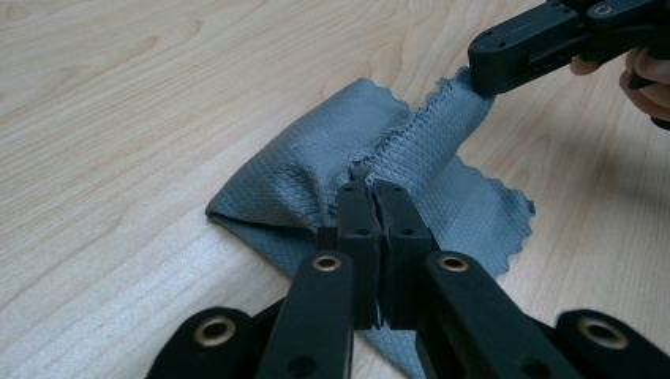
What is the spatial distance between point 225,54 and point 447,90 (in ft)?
0.480

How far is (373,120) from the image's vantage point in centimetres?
14.9

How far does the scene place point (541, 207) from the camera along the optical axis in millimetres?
204

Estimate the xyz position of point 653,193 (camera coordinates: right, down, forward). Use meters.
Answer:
(0.220, 0.002, 0.235)

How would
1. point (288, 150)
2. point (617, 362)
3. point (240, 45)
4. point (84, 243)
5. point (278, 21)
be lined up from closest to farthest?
point (617, 362)
point (288, 150)
point (84, 243)
point (240, 45)
point (278, 21)

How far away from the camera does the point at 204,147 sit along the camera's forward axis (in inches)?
6.89

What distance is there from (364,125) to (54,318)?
0.135 m

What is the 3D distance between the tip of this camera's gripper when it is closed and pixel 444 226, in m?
0.080

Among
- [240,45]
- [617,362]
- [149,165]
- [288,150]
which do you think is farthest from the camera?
[240,45]

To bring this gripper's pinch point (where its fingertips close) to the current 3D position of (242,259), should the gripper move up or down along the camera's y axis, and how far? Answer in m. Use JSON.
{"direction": "down", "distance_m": 0.023}

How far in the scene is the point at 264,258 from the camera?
149 millimetres

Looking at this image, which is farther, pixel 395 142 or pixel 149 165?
pixel 149 165

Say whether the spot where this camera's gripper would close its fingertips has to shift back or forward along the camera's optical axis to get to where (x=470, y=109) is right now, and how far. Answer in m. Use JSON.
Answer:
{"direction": "forward", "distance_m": 0.030}

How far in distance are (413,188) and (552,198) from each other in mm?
145

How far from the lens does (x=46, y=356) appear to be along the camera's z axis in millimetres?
115

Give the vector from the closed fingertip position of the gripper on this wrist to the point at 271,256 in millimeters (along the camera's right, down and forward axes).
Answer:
(-37, 21, 32)

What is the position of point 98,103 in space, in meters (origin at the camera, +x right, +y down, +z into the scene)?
(-0.122, -0.045, 0.175)

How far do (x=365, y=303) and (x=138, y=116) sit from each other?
0.161 metres

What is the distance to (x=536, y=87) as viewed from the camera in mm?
277

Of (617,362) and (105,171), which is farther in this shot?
(105,171)

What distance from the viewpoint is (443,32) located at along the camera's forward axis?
0.961ft

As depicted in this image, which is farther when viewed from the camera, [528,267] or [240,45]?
[240,45]

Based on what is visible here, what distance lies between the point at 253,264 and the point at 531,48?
144mm

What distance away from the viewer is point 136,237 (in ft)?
0.468

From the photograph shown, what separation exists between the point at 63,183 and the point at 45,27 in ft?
0.375

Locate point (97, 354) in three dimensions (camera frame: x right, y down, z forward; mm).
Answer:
(-82, 57, 118)

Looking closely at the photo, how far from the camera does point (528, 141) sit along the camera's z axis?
0.774 feet
